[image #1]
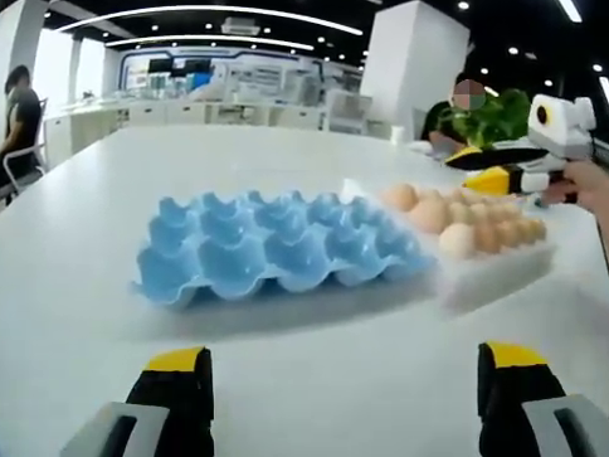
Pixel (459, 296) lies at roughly twenty centimetres from the camera.
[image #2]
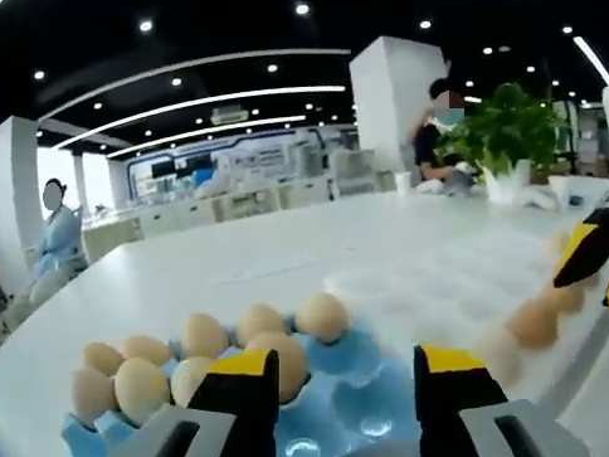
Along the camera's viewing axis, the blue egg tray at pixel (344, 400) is twelve centimetres out.
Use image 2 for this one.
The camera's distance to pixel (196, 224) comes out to two hundred fifty-one centimetres.
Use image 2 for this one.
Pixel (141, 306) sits thirty-five centimetres from the camera.
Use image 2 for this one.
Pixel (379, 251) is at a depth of forty-four centimetres.
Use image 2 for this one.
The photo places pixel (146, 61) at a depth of two hundred seventy-four centimetres.
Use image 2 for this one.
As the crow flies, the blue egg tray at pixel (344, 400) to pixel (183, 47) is four hundred two centimetres.
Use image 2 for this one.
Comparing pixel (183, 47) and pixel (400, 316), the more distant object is pixel (183, 47).
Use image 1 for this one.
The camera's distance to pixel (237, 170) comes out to forty-six centimetres.
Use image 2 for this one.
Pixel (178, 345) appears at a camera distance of eighteen centimetres.
